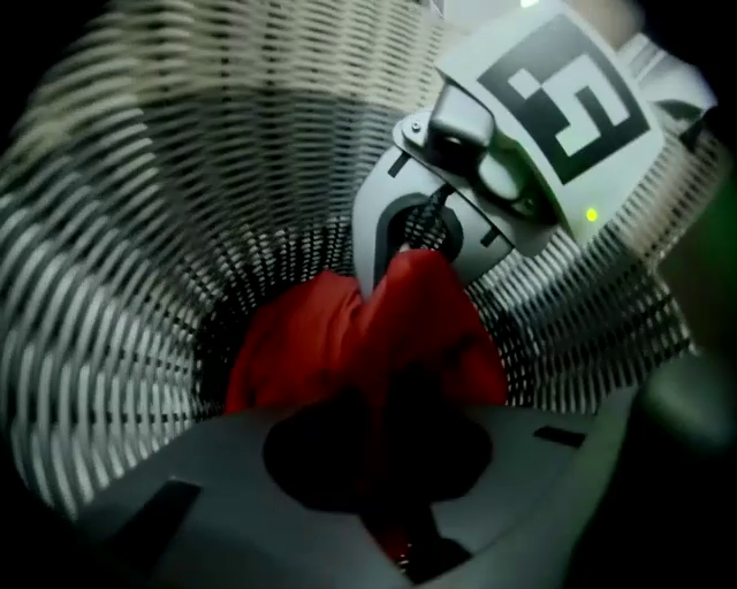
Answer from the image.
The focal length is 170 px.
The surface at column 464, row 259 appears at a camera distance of ten centimetres.
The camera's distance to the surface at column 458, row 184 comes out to seven centimetres.
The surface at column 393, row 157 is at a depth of eight centimetres.
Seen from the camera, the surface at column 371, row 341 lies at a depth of eleven centimetres.
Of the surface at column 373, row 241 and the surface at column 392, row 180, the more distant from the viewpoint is the surface at column 373, row 241.
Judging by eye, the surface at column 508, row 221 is seven centimetres from the camera.
